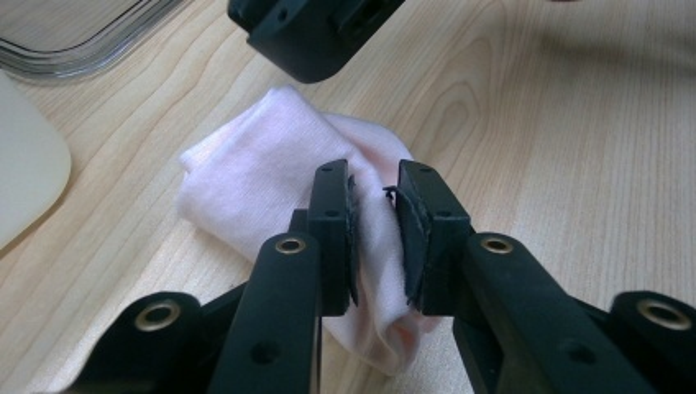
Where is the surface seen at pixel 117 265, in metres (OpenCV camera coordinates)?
(-0.077, 0.023, 0.118)

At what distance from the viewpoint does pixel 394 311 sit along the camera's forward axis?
73 mm

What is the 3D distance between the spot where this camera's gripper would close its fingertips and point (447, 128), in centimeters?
6.1

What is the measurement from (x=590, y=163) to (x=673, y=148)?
0.133 feet

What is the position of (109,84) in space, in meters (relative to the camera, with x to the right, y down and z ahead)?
(-0.108, -0.051, 0.160)

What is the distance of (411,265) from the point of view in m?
0.08

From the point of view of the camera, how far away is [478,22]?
0.632 ft

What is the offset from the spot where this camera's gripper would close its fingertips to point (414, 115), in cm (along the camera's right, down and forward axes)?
(1.9, -3.8, 4.5)

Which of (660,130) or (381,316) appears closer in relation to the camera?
(381,316)

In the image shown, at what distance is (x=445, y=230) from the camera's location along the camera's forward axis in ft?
0.22

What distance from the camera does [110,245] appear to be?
0.12m

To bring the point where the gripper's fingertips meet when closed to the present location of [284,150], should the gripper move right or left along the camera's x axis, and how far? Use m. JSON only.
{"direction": "left", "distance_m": 0.027}

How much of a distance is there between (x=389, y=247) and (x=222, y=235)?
4.9 cm

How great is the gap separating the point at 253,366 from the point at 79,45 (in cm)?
19.3

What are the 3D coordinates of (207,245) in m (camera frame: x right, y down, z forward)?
(-0.049, 0.017, 0.123)

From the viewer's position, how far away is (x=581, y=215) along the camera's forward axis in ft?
0.44

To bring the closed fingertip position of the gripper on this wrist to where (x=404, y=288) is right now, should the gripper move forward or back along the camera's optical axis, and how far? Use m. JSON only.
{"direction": "back", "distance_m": 0.035}

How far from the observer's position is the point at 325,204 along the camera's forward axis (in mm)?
75

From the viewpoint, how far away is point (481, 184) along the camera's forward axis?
139 mm

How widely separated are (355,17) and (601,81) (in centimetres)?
14.6

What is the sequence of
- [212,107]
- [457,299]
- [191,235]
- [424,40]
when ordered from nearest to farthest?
[457,299], [191,235], [212,107], [424,40]

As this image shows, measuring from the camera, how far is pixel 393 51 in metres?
0.18

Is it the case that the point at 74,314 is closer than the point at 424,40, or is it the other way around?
the point at 74,314

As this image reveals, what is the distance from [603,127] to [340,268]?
0.493 feet

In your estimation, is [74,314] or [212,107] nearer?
[74,314]

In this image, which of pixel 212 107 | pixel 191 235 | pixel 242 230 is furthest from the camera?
pixel 212 107

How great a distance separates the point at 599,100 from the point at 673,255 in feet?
0.25
